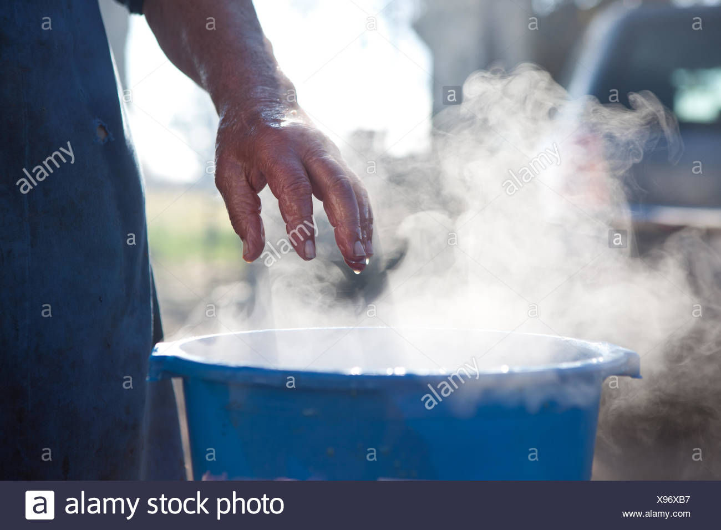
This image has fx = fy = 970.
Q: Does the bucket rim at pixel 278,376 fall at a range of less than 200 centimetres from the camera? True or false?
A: true
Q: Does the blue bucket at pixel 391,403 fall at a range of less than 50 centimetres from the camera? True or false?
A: false
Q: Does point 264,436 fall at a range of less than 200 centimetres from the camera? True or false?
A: true
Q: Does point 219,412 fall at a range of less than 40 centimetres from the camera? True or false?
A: false
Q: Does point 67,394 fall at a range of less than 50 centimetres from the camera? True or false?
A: false
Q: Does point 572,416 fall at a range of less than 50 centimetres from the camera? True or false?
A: false
